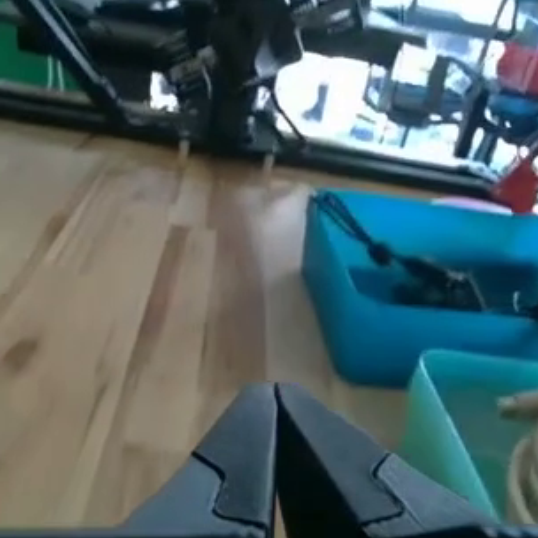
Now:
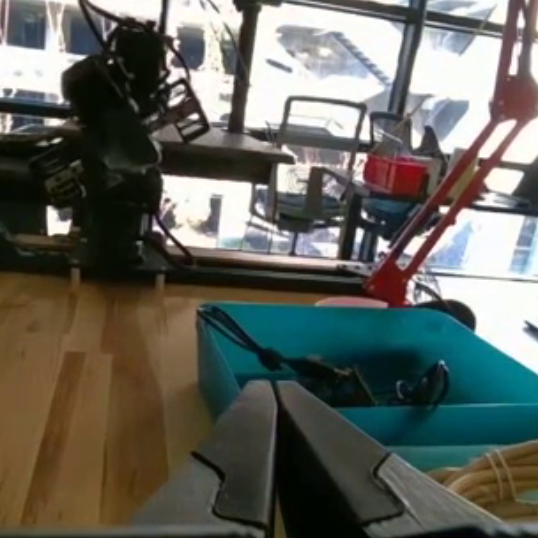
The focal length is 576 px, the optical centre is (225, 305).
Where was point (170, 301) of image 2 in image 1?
[277, 184]
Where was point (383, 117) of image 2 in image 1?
[531, 0]
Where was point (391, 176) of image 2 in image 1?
[530, 71]
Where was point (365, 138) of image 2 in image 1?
[505, 25]
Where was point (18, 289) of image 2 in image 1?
[127, 156]
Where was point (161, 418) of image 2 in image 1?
[262, 299]
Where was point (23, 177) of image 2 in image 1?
[132, 41]
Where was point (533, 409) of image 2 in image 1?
out of view
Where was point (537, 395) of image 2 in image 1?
out of view
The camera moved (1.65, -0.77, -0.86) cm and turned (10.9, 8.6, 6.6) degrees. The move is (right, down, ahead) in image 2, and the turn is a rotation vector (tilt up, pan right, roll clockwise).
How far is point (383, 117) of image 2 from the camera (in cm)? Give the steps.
In image 1: (531, 0)
Lens distortion: small
Without the rotation = (531, 0) rotated by (-10.9, -8.6, -6.6) degrees = (384, 118)
Disparity in x = 384 − 383 = 1 px, too small to triangulate
Depth ≈ 318.6 cm
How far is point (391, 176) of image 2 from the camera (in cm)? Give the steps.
In image 1: (530, 71)
Lens distortion: small
Without the rotation = (530, 71) rotated by (-10.9, -8.6, -6.6) degrees = (394, 176)
Disparity in x = 394 − 391 = 3 px, too small to triangulate
Depth ≈ 248.8 cm
